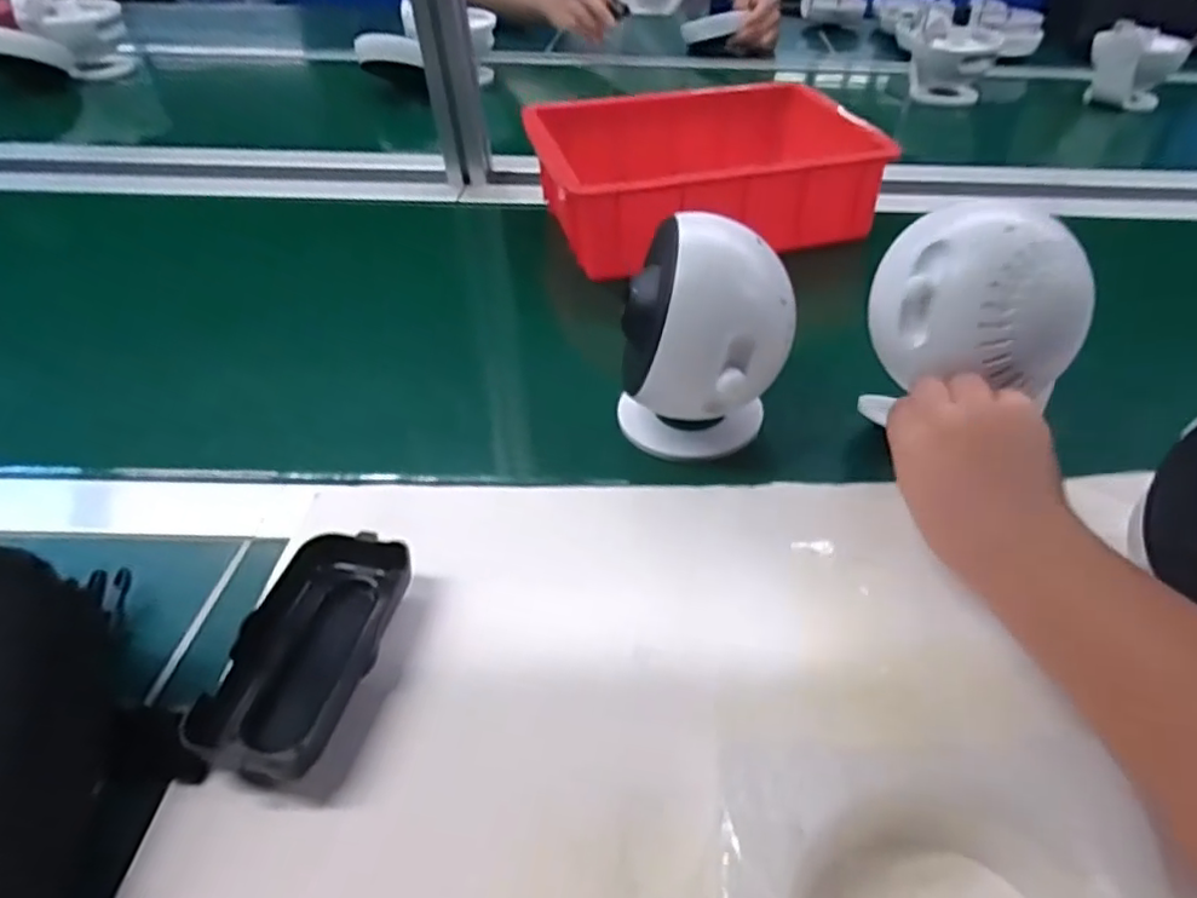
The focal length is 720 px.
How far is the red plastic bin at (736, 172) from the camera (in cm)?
67.0
